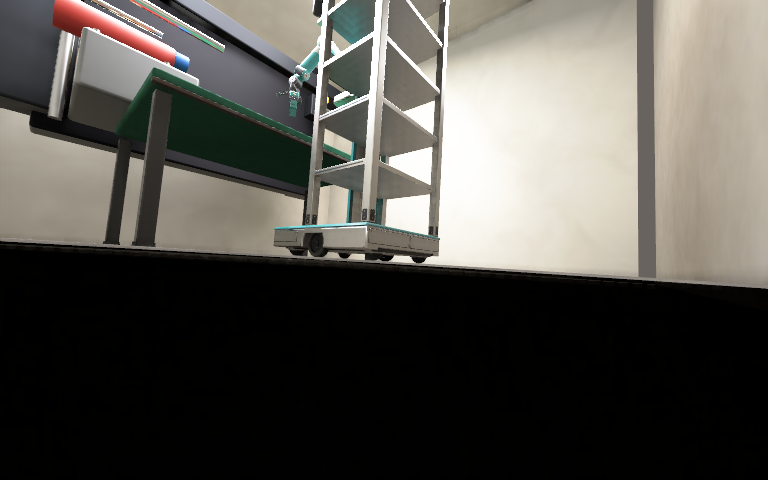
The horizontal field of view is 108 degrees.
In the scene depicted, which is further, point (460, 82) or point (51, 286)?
point (460, 82)

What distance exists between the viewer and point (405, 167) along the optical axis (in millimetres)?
3757

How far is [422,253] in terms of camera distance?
132.8 centimetres

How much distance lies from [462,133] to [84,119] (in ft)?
10.47

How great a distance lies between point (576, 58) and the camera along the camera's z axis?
260.5cm

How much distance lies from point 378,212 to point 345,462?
1.61 metres

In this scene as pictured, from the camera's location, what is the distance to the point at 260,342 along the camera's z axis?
0.16 metres

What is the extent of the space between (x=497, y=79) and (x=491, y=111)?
351 millimetres

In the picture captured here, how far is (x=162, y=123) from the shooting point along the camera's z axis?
3.947ft

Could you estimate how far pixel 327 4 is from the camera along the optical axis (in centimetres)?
134.7

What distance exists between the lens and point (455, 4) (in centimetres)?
301.0

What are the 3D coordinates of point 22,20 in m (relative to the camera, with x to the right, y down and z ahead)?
(-2.114, -1.284, 1.646)

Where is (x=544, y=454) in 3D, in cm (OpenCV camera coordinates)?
(4.4, 5.9, 7.7)

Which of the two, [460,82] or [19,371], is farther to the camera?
[460,82]

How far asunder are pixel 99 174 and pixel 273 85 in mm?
1840

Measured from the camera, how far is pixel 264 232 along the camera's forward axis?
12.662 ft

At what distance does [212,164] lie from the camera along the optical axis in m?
2.52

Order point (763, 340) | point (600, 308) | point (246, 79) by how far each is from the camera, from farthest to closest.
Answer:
point (246, 79) → point (600, 308) → point (763, 340)

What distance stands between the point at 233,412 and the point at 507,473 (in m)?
0.08

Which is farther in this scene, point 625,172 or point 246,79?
point 246,79

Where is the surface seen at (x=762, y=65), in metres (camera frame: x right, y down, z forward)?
(0.758, -0.350, 0.564)

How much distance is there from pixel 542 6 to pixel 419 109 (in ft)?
5.12

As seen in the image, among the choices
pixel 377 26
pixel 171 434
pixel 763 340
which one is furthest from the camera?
pixel 377 26
